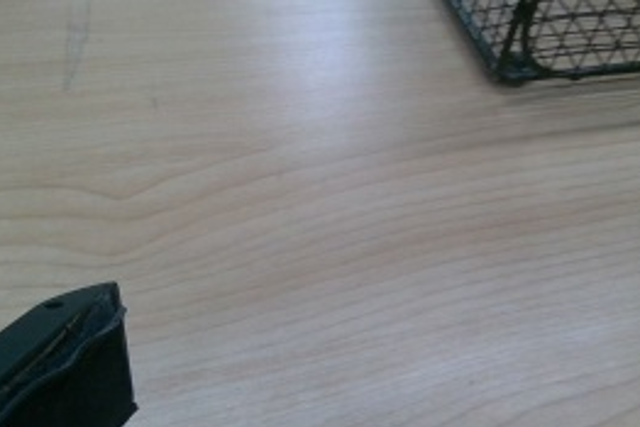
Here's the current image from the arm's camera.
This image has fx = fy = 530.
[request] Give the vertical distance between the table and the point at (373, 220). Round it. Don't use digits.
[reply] Zero centimetres
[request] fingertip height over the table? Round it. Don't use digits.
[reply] Five centimetres
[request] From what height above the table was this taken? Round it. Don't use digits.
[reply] Fifteen centimetres
